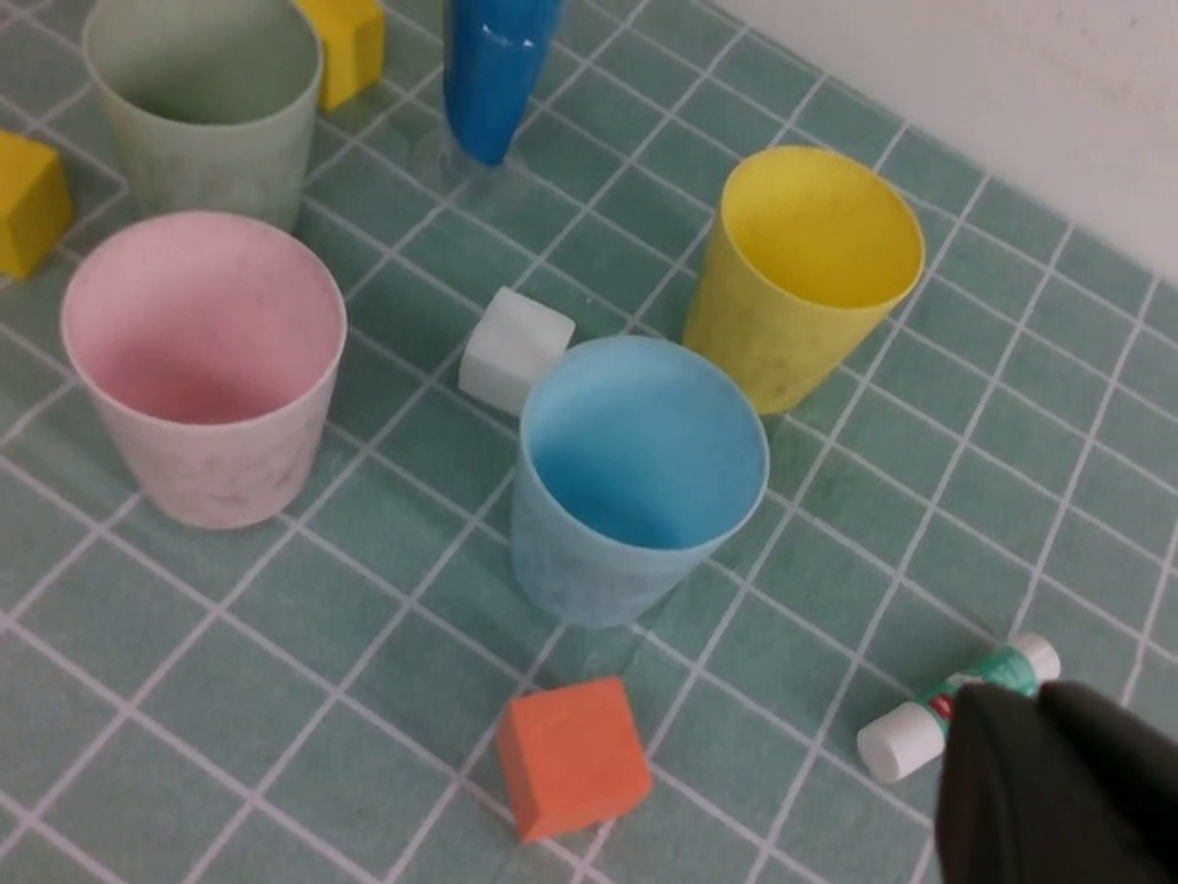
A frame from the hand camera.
> Does a tool sliding straight from the pale green cup @ (207,81) to the yellow cup @ (816,247) move toward the image's left edge?
No
> Which way should the wrist shift in the image, left or right, to go from hovering above the white foam cube @ (521,336) to hovering above the pale green cup @ (207,81)?
Left
> If a divider were set up midway between the white foam cube @ (521,336) and the yellow cup @ (816,247), which compartment would the yellow cup @ (816,247) end up in, from the camera's view: left or right?
Right
> To widen the gap between the light blue cup @ (645,450) and the pale pink cup @ (207,321) by nudging only the pale pink cup @ (207,321), which side of the pale pink cup @ (207,321) do you touch, left or right, in the camera's view?
Right
